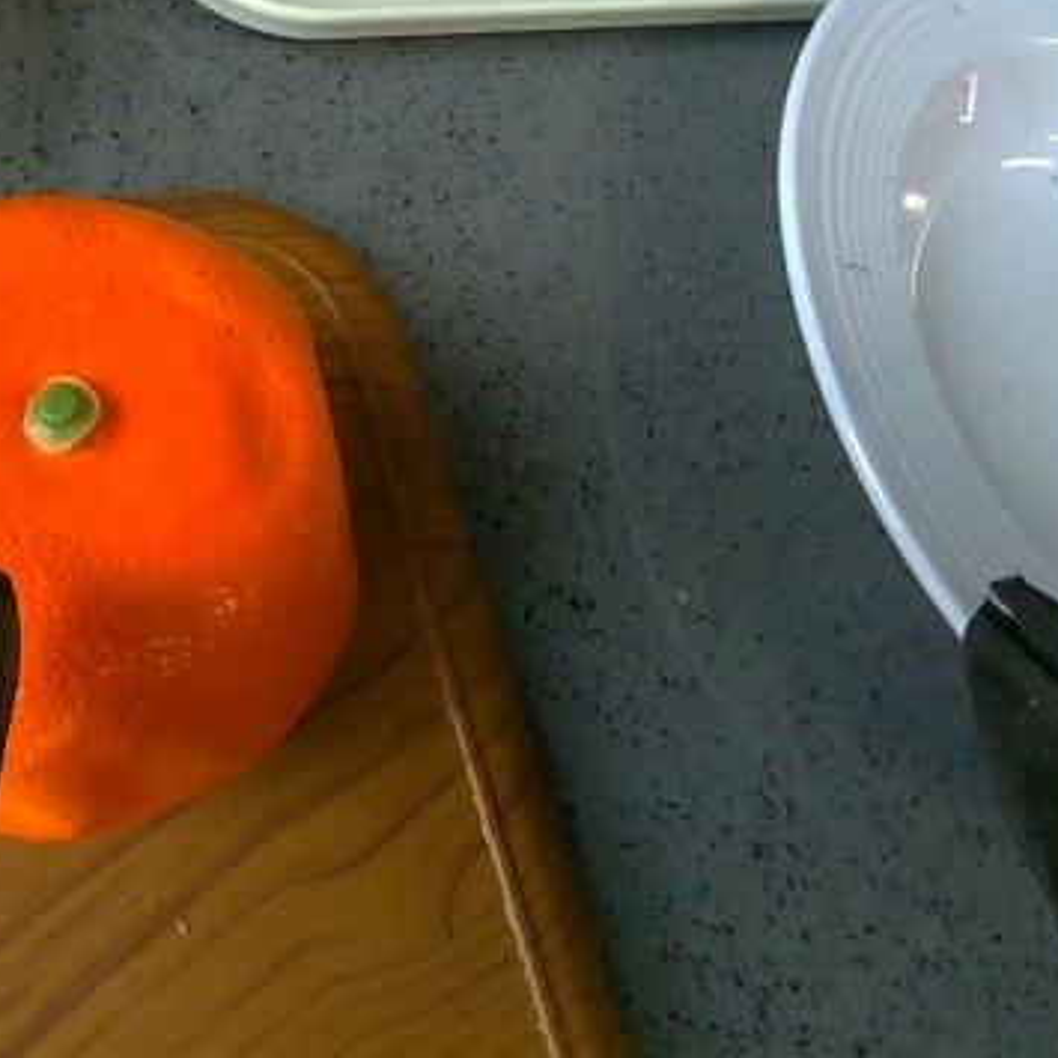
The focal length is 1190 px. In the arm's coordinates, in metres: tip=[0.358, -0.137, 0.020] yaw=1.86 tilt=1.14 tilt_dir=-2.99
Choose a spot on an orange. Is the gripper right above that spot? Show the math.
Orange: pixel (174, 543)
Going straight down, the gripper lands at: (254, 821)
Gap right in the picture ≈ -0.023 m
Gap up in the picture ≈ 0.014 m
Picture right, in the arm's axes = (cos(yaw), sin(yaw)) = (cos(1.86), sin(1.86)) = (-0.285, 0.958)
Picture up, in the arm's axes = (-sin(yaw), cos(yaw)) = (-0.958, -0.285)
Move = gap right · picture right + gap up · picture up = -0.023 · (-0.285, 0.958) + 0.014 · (-0.958, -0.285) = (-0.007, -0.026) m
Goal = tip + move = (0.358, -0.137) + (-0.007, -0.026) = (0.351, -0.163) m
Length of the move = √((-0.007)² + (-0.026)²) = 0.027 m
Lined up (within 0.02 m)? 0.027 ≥ 0.02, so no
